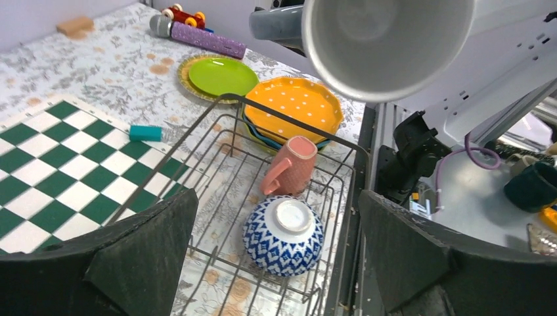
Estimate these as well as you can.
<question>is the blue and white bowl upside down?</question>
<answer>yes, it's upside down</answer>
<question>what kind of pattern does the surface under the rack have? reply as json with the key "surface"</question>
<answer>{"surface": "white or pale with brown and grey speckles"}</answer>
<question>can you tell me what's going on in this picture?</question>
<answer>a gripper is over a wire rack holding a pink mug and an upside-down patterned bowl, with plates, a checkered mat and another robot arm around it.</answer>
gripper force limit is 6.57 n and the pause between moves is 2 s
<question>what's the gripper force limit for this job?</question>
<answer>the gripper force limit is 6.57 n.</answer>
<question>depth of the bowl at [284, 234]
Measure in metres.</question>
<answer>The bowl at [284, 234] sits about 0.351 m away.</answer>
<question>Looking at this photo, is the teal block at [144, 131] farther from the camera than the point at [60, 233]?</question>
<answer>yep</answer>
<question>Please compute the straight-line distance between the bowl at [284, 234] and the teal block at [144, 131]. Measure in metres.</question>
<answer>About 0.299 m apart.</answer>
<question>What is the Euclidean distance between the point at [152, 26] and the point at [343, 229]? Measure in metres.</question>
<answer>About 0.647 m apart.</answer>
